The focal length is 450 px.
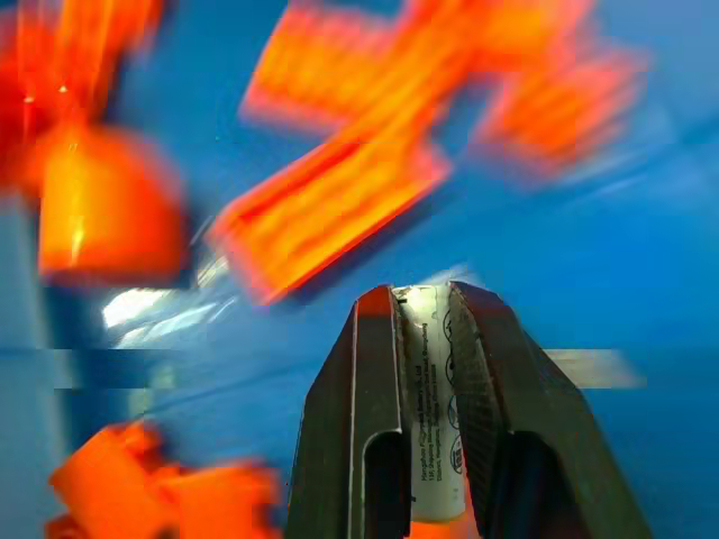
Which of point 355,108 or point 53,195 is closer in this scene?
point 53,195

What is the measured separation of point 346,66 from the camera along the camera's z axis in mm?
143

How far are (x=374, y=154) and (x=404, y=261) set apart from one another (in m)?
0.034

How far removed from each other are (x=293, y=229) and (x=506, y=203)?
65 millimetres

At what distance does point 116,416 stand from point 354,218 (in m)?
0.086

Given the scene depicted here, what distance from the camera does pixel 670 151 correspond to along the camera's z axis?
5.47 inches

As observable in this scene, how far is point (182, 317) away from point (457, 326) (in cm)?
8.0

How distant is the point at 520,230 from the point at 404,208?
0.117 ft

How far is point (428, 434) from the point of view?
3.37 inches

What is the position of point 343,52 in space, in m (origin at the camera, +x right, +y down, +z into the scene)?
(-0.004, -0.071, 0.144)

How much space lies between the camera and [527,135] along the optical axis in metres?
0.140

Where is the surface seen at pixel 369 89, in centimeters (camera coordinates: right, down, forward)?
(0.5, -5.7, 14.1)

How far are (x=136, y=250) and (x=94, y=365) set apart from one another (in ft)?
0.118

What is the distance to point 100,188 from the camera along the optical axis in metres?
0.106

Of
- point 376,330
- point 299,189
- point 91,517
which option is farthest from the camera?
point 299,189

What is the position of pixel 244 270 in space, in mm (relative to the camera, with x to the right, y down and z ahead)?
(-32, 0, 128)

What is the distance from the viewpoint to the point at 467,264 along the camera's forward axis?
131mm

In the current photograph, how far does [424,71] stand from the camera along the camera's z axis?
14.2cm

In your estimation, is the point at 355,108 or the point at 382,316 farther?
the point at 355,108

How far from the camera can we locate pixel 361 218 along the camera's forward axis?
0.130 metres

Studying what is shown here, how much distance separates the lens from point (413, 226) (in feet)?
0.435

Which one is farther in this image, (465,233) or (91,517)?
(465,233)

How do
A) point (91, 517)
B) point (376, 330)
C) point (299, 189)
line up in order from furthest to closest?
point (299, 189) > point (91, 517) > point (376, 330)
